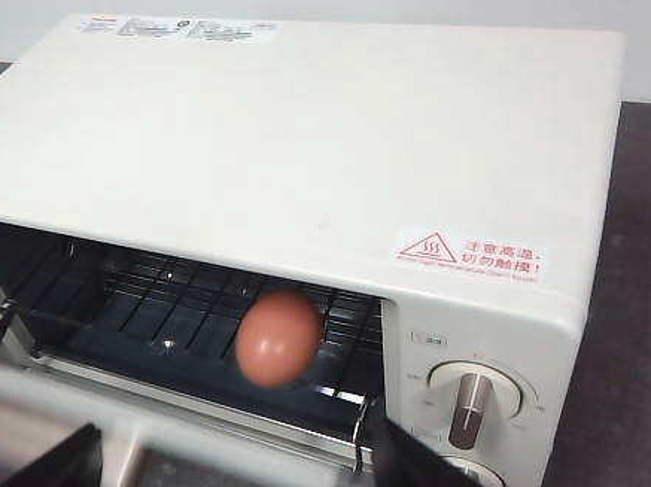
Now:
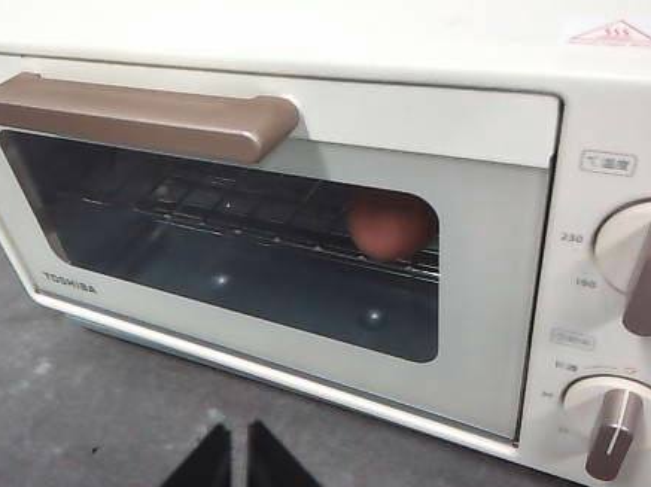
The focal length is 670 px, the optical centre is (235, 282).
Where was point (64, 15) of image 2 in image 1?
[20, 179]
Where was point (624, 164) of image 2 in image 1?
[439, 341]
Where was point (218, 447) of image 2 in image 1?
on the gripper
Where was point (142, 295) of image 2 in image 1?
[100, 376]
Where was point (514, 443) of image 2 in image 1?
out of view
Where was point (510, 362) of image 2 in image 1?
hidden
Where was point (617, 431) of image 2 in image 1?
out of view
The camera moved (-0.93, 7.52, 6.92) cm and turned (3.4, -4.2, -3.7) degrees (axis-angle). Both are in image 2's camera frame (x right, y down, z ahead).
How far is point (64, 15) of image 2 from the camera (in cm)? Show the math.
Match in image 1: (20, 179)
Lens distortion: small
Without the rotation = (20, 179) rotated by (-3.4, 4.2, 3.7) degrees = (80, 209)
Parallax in y = 209 - 15 = 194 px
Pixels from centre = 209 - 282 = -73 px
Depth = (focal length × move down - pixels from centre × move ahead) / parallax = (670 × 7.52 - (-73) × 6.92) / 194 = (5038.4 - (-505.16)) / 194 = 5543.56 / 194 = 28.6 cm
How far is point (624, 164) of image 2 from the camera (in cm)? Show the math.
Match in image 1: (439, 341)
Lens distortion: small
Without the rotation = (439, 341) rotated by (-3.4, 4.2, 3.7) degrees = (490, 398)
Parallax in y = 398 - 164 = 234 px
Pixels from centre = 398 - 282 = 116 px
Depth = (focal length × move down - pixels from centre × move ahead) / parallax = (670 × 7.52 - 116 × 6.92) / 234 = (5038.4 - 802.72) / 234 = 4235.68 / 234 = 18.1 cm
